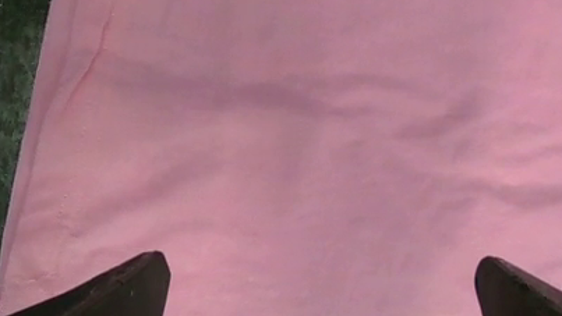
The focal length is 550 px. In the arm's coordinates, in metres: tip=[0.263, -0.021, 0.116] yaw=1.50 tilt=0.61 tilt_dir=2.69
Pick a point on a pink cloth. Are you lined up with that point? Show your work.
Pink cloth: pixel (333, 81)
Going straight down, the gripper lands at: (264, 171)
Offset right in the image ≈ 0.032 m
Offset up in the image ≈ 0.040 m
Image right, in the arm's axes = (cos(yaw), sin(yaw)) = (cos(1.50), sin(1.50)) = (0.071, 0.997)
Image up, in the arm's axes = (-sin(yaw), cos(yaw)) = (-0.997, 0.071)
Move = offset right × image right + offset up × image up = 0.032 × (0.071, 0.997) + 0.040 × (-0.997, 0.071) = (-0.038, 0.035) m
Goal = tip + move = (0.263, -0.021) + (-0.038, 0.035) = (0.225, 0.014) m
Distance to move = √((-0.038)² + 0.035²) = 0.052 m
Lined up (within 0.02 m)? 0.052 ≥ 0.02, so no
